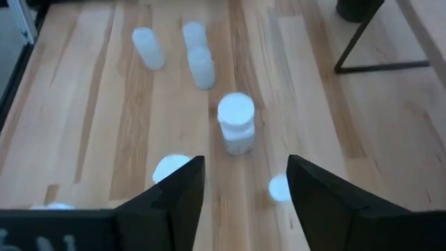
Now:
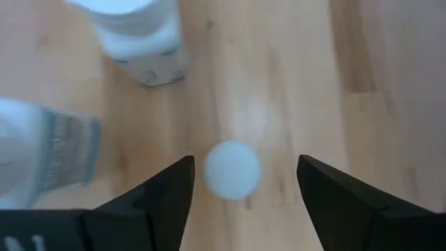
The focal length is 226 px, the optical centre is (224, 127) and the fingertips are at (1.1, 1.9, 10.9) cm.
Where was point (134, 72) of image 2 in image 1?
[231, 147]
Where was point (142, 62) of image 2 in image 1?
[237, 142]
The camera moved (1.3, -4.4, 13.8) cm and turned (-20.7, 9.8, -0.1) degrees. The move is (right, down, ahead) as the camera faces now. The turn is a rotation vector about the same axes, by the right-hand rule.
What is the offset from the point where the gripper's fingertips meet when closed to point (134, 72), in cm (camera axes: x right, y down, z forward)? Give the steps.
Same point in image 1: (231, 147)
Lens distortion: small
Without the rotation = (231, 147) rotated by (20.7, -9.8, 0.1) degrees = (191, 63)
Disparity in x = 191 - 134 = 57 px
Pixels from centre = 191 - 224 = -33 px
Depth = (focal length * move right - pixels from centre * move ahead) / disparity = (226 * 1.3 - (-33) * 13.8) / 57 = (293.8 - (-455.4)) / 57 = 749.2 / 57 = 13.1 cm
Right of the camera = (x - centre x) * depth / focal length = (134 - 224) * 13.1 / 226 = -5.2 cm
Down from the camera = (y - centre y) * depth / focal length = (72 - 127) * 13.1 / 226 = -3.2 cm
From the fingertips = (right, down, depth) - fingertips = (-5.2, -3.2, 13.1) - (1.1, 1.9, 10.9) = (-6.3, -5.1, 2.2) cm
Between the fingers? no
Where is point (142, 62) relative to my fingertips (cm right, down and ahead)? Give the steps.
Same point in image 1: (237, 142)
Lens distortion: small
Without the rotation = (237, 142) rotated by (20.7, -9.8, 0.1) degrees = (198, 58)
Disparity in x = 198 - 142 = 56 px
Pixels from centre = 198 - 224 = -26 px
Depth = (focal length * move right - pixels from centre * move ahead) / disparity = (226 * 1.3 - (-26) * 13.8) / 56 = (293.8 - (-358.8)) / 56 = 652.6 / 56 = 11.7 cm
Right of the camera = (x - centre x) * depth / focal length = (142 - 224) * 11.7 / 226 = -4.2 cm
Down from the camera = (y - centre y) * depth / focal length = (62 - 127) * 11.7 / 226 = -3.4 cm
From the fingertips = (right, down, depth) - fingertips = (-4.2, -3.4, 11.7) - (1.1, 1.9, 10.9) = (-5.3, -5.3, 0.8) cm
Between the fingers? no
